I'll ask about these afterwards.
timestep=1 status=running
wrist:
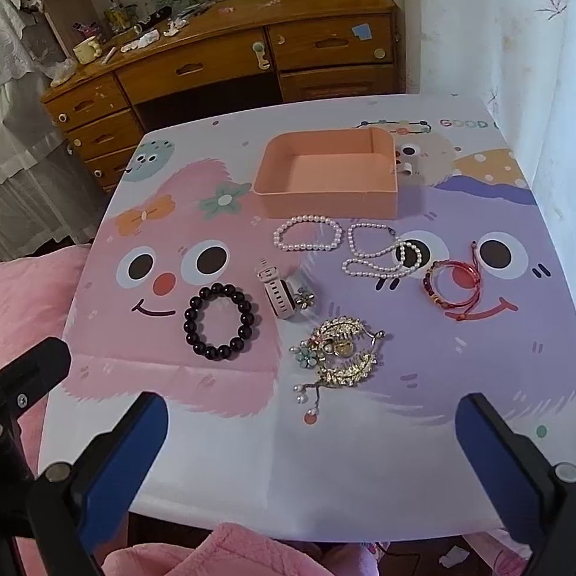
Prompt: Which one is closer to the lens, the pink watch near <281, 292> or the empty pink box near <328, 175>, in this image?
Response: the pink watch

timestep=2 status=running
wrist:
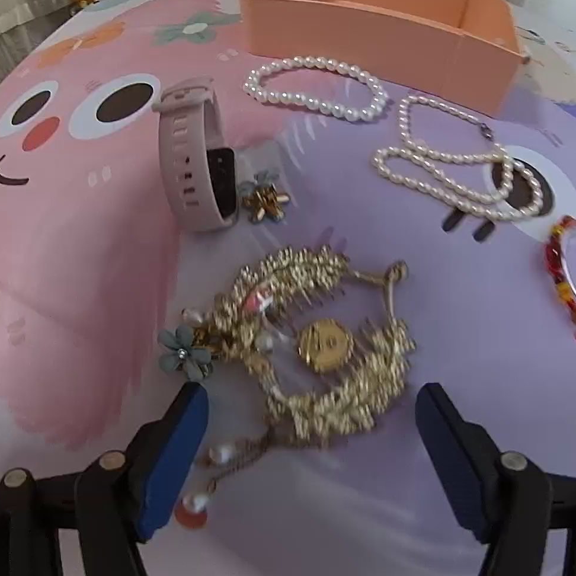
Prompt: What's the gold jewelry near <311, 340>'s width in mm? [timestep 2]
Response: roughly 20 mm

